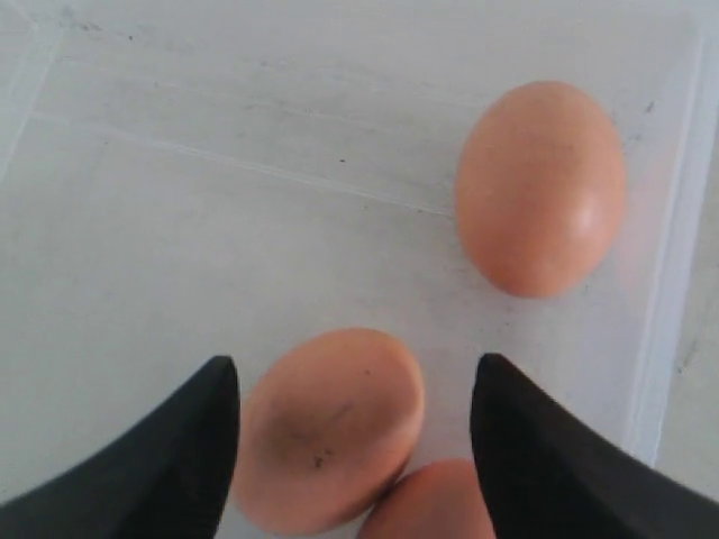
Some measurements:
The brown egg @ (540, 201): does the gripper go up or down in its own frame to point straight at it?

up

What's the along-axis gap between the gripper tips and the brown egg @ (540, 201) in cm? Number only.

2.7

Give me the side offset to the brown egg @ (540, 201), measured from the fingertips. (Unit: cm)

4.5 right

